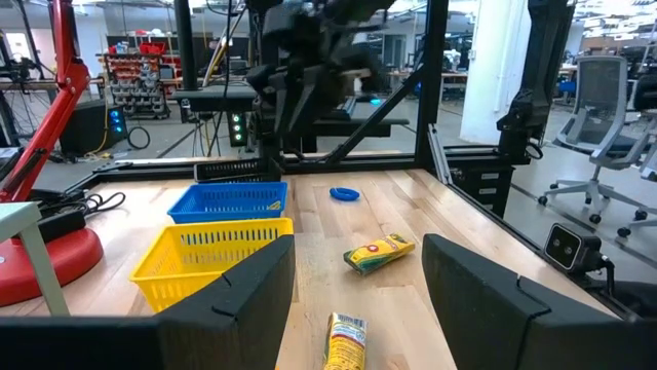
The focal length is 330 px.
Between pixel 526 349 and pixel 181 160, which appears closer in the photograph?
pixel 526 349

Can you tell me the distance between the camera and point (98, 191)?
659 millimetres

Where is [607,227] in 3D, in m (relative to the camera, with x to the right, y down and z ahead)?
(1.894, 0.269, 2.258)

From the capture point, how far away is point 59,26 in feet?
1.494

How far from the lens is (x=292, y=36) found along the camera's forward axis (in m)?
0.374

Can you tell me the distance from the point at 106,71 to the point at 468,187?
17.837ft

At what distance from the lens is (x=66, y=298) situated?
358 mm

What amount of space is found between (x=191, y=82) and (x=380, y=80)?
3.234ft

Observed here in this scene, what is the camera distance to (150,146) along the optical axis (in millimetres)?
4640

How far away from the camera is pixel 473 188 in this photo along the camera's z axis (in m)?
0.824

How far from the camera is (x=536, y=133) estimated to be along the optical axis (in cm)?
79.8

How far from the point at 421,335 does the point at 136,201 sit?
55.0 cm

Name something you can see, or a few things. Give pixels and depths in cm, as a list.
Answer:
- packet [346,344]: 26.8 cm

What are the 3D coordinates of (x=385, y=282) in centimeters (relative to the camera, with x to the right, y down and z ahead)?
(6.3, 10.9, 38.6)

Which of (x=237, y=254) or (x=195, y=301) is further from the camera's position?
(x=237, y=254)

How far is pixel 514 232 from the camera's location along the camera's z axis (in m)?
0.491

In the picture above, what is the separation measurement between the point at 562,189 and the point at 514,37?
5.073ft

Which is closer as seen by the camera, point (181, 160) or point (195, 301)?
point (195, 301)
